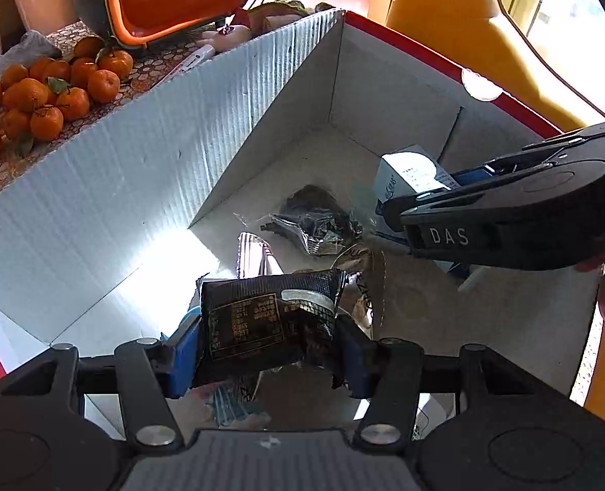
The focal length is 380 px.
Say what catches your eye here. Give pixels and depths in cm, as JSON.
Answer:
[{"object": "black foil packet", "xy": [268, 318], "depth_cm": 13.4}, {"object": "silver striped wrapper", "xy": [255, 251], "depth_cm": 20.8}, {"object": "white cardboard box", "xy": [119, 177], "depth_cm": 17.1}, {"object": "carton", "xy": [408, 169], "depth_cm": 20.4}, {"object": "dark sachet", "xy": [316, 218], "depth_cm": 22.2}]

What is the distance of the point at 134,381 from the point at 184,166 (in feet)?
0.499

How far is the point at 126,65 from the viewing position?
1.067ft

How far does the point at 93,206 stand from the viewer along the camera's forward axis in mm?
166

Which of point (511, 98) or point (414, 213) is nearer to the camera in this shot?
point (414, 213)

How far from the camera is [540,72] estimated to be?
0.501 meters

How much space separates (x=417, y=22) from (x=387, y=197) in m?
0.491

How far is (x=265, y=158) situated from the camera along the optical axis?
0.269 m

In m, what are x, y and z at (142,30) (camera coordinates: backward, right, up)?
(-0.331, -0.164, 0.226)

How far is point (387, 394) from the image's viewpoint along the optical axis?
0.246 ft

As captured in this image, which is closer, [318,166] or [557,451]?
[557,451]

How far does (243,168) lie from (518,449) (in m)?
0.234

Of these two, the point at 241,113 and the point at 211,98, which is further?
the point at 241,113

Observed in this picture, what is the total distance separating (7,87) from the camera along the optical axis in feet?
0.981

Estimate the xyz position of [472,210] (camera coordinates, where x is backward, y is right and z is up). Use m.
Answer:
(-0.106, 0.051, 0.010)

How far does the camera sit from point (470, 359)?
0.284ft

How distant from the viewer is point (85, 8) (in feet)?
1.021

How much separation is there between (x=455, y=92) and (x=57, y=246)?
0.794 ft
